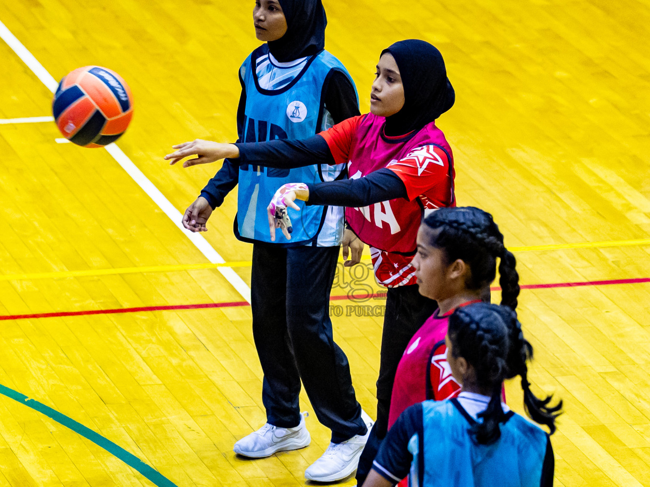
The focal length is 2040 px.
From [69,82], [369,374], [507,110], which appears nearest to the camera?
[69,82]

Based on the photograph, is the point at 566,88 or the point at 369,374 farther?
the point at 566,88

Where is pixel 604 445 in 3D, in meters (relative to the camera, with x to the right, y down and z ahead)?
(1.40, 1.01, 10.16)

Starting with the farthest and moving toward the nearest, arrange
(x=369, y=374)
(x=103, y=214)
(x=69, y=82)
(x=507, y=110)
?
(x=507, y=110)
(x=103, y=214)
(x=369, y=374)
(x=69, y=82)

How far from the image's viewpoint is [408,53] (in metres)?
7.89

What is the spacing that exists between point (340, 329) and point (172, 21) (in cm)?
878

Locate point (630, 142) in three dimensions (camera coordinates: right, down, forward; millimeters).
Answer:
(2555, -846, 16996)

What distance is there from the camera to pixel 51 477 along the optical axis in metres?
9.54

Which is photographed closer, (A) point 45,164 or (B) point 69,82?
(B) point 69,82

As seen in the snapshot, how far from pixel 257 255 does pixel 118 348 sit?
2.23m

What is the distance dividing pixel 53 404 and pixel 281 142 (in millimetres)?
2862

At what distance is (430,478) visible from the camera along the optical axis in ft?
17.7

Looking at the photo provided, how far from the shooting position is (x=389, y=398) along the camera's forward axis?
815 cm

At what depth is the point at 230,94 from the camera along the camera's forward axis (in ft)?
59.6

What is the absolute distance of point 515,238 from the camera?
1443cm

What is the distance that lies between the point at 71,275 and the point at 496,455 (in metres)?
8.18

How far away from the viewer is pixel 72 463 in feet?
32.0

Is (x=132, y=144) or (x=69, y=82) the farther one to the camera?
(x=132, y=144)

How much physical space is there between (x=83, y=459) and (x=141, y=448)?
33 cm

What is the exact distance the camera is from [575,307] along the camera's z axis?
41.8ft

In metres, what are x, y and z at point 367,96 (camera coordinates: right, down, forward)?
(0.39, -1.33, 18.33)

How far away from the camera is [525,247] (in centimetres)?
1418

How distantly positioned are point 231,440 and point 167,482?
84 centimetres
